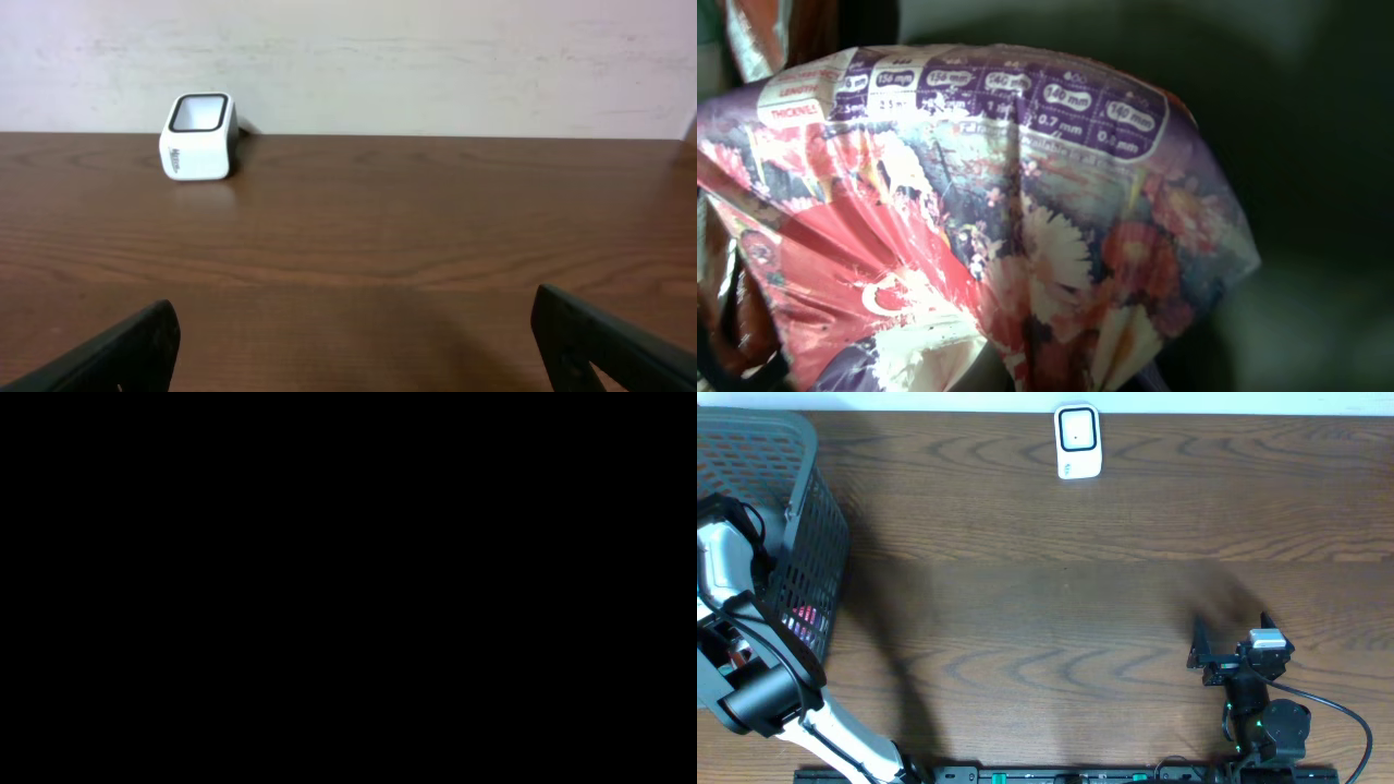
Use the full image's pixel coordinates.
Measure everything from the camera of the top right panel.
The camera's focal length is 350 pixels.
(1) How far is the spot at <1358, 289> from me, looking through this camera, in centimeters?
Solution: 10.2cm
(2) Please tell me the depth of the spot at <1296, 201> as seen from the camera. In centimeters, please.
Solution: 9.9cm
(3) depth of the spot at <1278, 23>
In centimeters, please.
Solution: 8.6cm
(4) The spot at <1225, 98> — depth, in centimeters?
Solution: 9.5cm
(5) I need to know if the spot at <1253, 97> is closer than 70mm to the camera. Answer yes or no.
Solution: no
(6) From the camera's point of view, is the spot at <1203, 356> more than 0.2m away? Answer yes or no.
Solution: no
